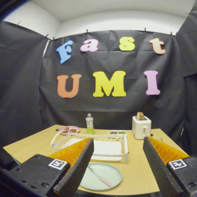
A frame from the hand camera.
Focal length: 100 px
I want the depth gap: how far behind the white toaster near [141, 128] is the tray near [117, 132]?
about 196 millimetres
I want the depth gap: how far behind the plate near [102, 174] is the dish rack near [97, 146]?
about 308 millimetres
I want the depth gap: how far behind pixel [164, 129] is pixel [38, 103]?
about 209 millimetres
